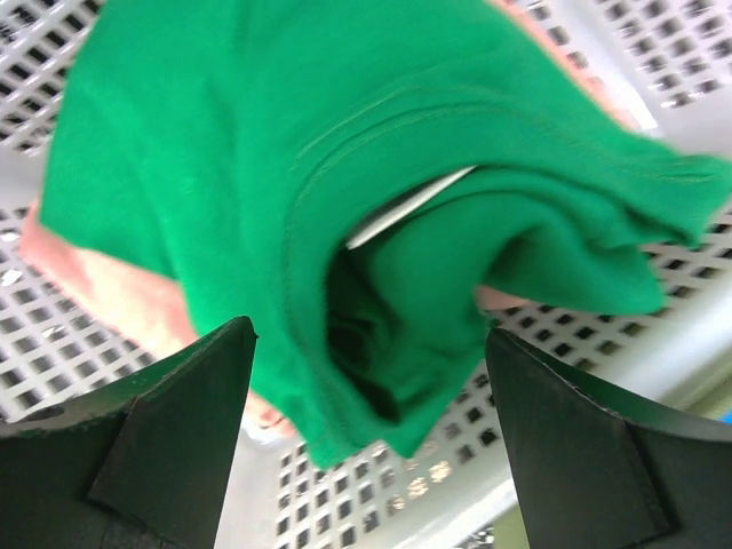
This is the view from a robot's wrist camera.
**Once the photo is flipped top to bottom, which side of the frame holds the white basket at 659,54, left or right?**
Right.

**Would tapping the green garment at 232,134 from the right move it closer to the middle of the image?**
No.

